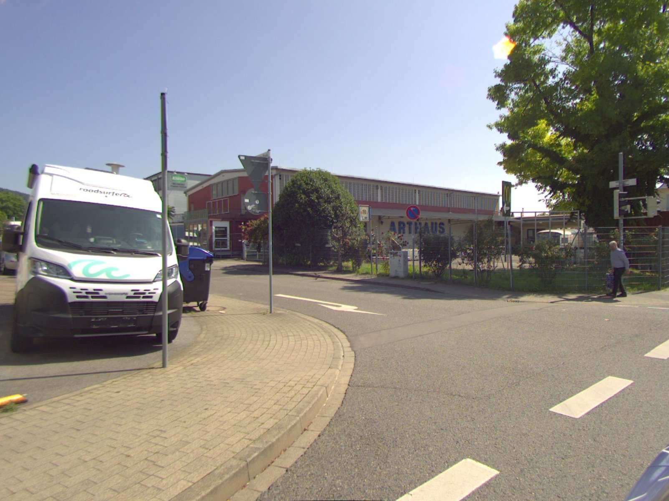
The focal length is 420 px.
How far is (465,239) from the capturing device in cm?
1548

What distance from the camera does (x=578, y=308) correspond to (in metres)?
9.95

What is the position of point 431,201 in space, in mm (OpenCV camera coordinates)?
(12029, -5783, 50985)

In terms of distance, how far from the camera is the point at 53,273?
5376 mm

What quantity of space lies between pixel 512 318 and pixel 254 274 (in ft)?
47.9

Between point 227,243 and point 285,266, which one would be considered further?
point 227,243

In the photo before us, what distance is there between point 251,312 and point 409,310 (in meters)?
3.72

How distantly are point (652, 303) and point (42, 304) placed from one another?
1377 centimetres

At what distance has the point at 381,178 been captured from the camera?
44.4 meters

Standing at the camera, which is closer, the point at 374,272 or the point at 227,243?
the point at 374,272

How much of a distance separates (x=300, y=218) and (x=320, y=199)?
1483mm

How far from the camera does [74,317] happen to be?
5.11 m

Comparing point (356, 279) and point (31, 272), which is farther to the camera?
point (356, 279)

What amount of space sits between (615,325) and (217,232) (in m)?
39.2

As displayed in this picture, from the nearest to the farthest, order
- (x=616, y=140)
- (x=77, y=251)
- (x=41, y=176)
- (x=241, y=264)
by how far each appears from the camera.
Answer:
(x=77, y=251) < (x=41, y=176) < (x=616, y=140) < (x=241, y=264)

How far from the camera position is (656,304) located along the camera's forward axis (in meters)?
10.8

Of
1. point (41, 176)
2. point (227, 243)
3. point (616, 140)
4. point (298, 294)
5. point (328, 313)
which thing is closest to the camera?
point (41, 176)

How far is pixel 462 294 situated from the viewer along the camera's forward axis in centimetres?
1334

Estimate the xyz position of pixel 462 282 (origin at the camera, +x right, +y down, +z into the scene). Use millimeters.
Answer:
(4746, 1161, 15304)

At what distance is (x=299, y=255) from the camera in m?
23.6

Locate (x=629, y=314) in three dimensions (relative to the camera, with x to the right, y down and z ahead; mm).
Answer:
(6393, 1333, 8880)

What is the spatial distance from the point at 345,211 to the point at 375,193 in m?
23.0

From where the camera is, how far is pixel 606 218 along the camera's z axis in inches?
777
